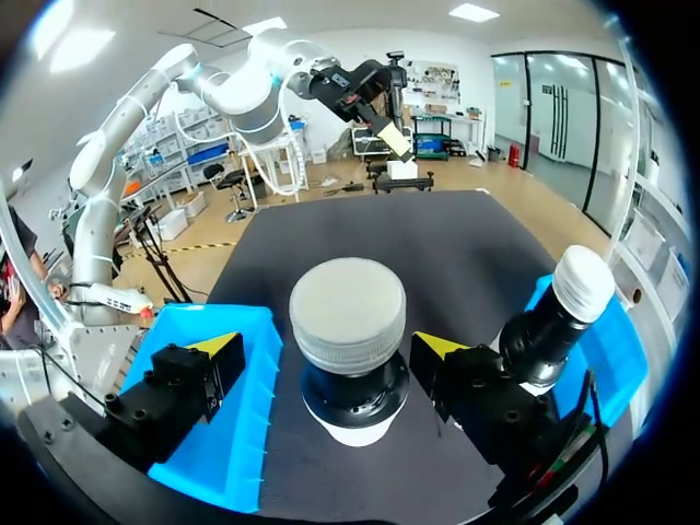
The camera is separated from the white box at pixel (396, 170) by 232.3 centimeters.
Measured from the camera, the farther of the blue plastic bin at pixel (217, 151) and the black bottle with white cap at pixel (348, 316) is the blue plastic bin.
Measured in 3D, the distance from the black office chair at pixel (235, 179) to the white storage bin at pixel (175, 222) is 96.2 centimeters.
